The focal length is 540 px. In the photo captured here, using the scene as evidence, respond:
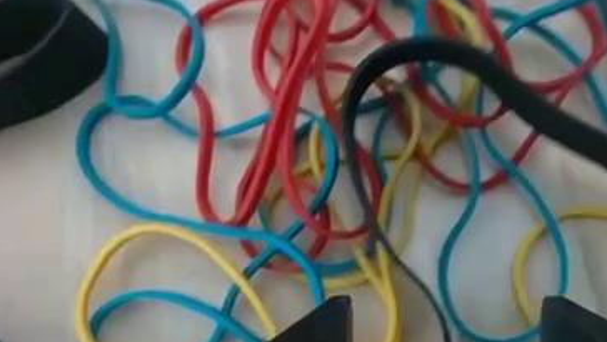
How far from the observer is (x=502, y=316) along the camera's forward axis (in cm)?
12.3

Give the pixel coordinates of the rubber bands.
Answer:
(299, 119)

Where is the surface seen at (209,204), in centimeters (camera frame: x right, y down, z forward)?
(-2.3, 0.9, 14.4)

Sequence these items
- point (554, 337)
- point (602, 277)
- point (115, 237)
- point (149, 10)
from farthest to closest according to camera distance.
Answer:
point (149, 10)
point (115, 237)
point (602, 277)
point (554, 337)

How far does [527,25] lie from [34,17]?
128 millimetres

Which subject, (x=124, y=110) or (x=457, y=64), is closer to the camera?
(x=457, y=64)

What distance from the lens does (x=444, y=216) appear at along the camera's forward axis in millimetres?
132

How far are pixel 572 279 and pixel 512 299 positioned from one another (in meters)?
0.016

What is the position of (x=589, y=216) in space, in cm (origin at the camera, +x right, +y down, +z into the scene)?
(7.2, 1.1, 12.7)

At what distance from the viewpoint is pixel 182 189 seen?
5.84 inches

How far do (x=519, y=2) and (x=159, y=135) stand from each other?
10.5cm

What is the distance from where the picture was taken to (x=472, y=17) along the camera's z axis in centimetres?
13.8

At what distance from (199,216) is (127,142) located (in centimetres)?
2.9

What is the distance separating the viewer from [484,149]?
0.444 ft

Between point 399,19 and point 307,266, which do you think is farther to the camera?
point 399,19

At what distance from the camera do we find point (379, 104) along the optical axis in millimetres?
143

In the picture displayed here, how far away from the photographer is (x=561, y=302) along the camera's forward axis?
3.69 inches

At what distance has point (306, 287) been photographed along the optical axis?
134mm
